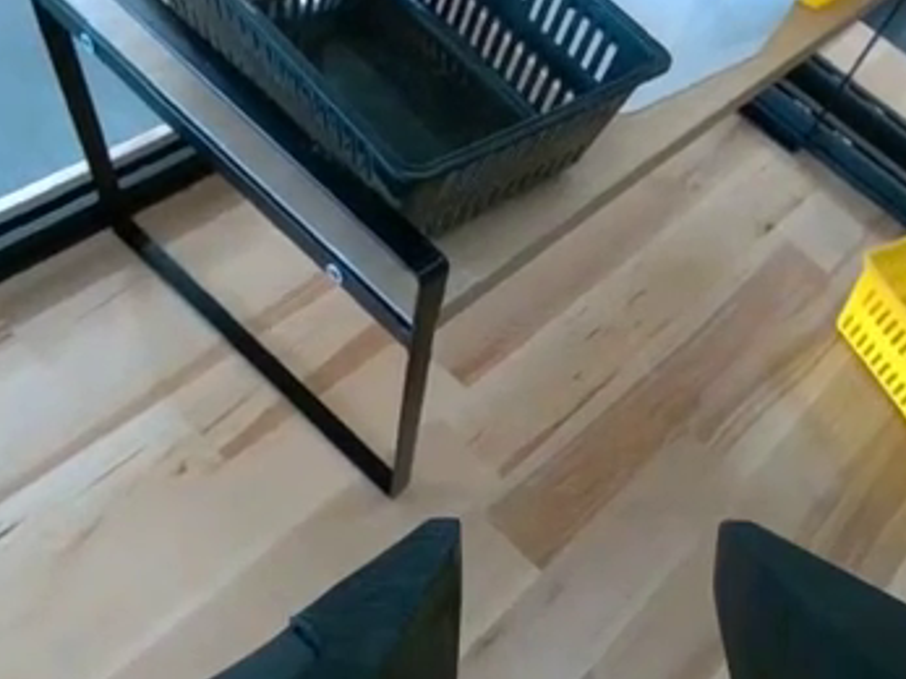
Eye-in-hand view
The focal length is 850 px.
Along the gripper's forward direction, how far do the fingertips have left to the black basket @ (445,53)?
~25.4 centimetres

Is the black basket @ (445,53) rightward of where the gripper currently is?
no

